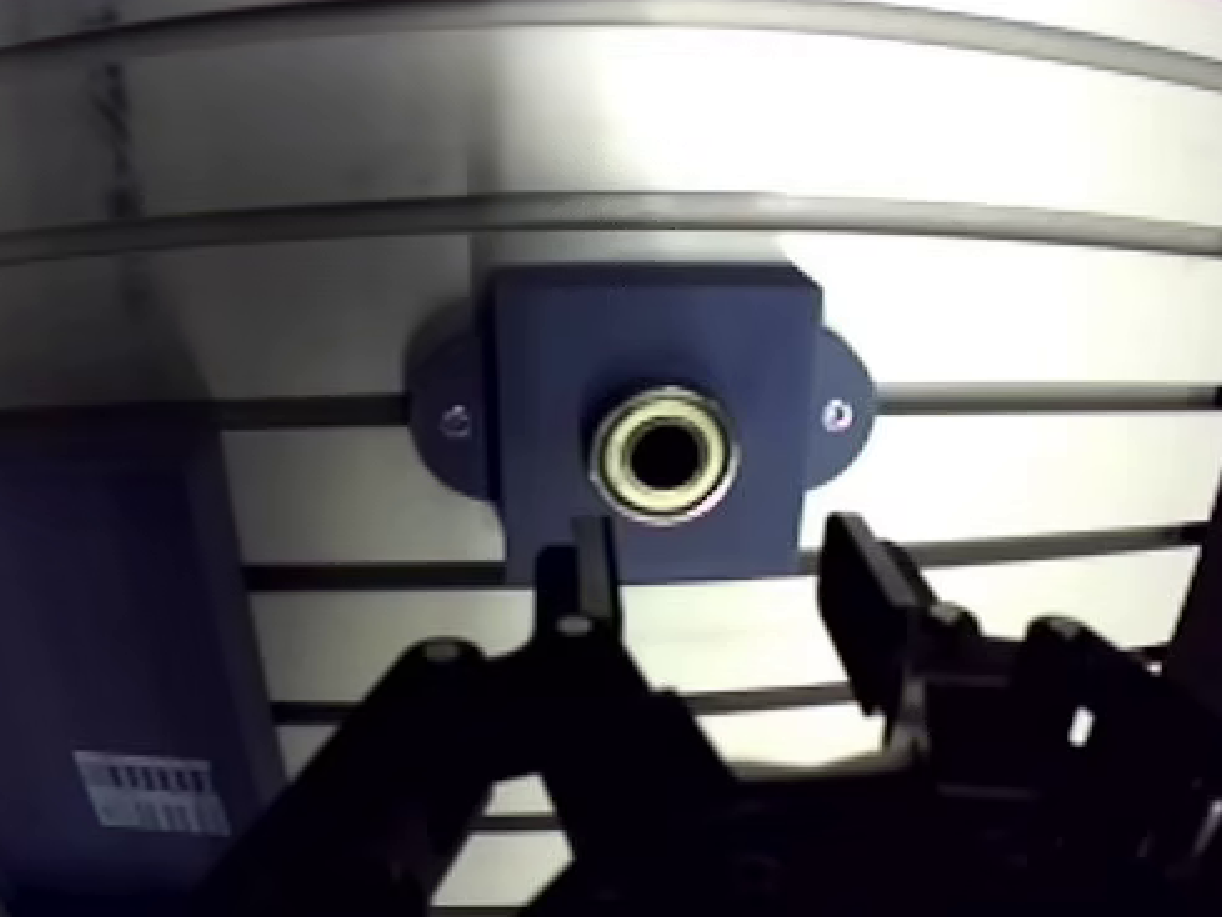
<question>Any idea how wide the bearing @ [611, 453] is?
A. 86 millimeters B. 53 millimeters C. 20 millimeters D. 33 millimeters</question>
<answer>D</answer>
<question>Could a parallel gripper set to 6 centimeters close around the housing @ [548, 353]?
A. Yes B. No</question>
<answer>B</answer>
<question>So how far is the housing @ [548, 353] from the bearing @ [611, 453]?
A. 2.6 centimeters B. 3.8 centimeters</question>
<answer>A</answer>
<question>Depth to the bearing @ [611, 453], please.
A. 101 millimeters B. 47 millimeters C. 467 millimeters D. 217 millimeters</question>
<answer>D</answer>
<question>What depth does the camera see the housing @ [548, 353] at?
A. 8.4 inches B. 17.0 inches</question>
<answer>A</answer>
